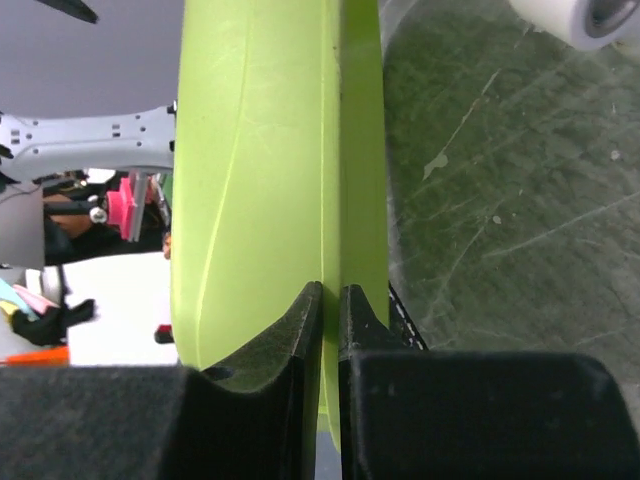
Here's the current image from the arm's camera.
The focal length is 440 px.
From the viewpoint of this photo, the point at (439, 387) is 3 cm away.
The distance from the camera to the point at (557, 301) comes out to 29 cm.
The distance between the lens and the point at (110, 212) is 149 cm.
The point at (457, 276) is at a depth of 36 cm.
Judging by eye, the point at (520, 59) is 31 cm from the camera.
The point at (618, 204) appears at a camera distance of 26 cm.
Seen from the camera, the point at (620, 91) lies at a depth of 25 cm.
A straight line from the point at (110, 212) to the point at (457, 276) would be 140 cm long.
